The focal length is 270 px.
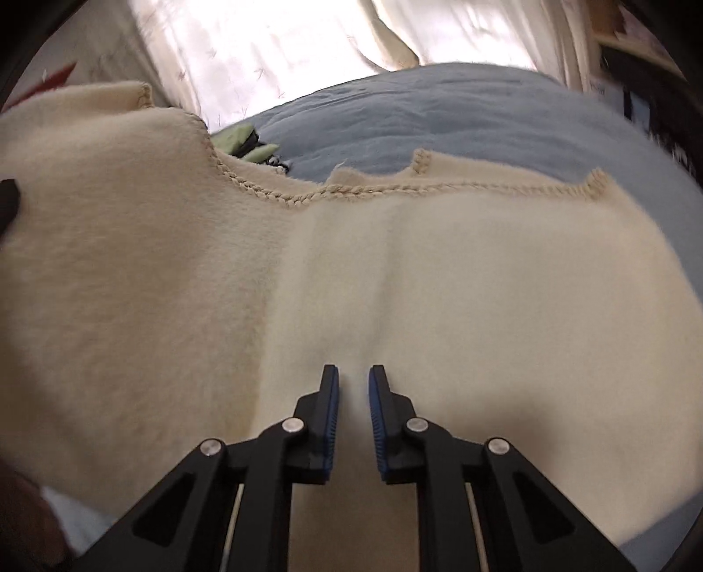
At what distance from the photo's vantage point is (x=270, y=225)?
0.179 metres

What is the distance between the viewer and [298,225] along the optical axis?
18.5 centimetres

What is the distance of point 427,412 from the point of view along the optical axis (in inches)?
4.28

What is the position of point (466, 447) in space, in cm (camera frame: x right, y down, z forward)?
(3.3, 4.2, 6.5)

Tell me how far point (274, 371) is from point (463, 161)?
0.856 ft

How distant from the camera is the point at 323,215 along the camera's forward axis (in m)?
0.187

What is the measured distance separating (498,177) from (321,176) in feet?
0.716

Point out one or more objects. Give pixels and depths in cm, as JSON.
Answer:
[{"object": "folded green garment", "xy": [241, 136], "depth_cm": 34.5}, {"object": "blue bed cover", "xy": [439, 115], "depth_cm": 36.3}]

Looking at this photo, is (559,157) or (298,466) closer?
(298,466)

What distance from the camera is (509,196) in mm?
189

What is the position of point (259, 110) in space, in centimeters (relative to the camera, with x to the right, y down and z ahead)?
(-41.3, -85.9, 92.0)

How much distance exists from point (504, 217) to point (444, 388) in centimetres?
13.6

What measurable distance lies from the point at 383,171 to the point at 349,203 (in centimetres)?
13.1

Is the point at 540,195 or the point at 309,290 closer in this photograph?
the point at 309,290

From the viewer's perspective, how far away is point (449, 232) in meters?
0.164

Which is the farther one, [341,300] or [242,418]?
[341,300]

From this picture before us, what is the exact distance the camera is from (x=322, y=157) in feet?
1.197

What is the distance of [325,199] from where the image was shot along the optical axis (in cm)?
19.8
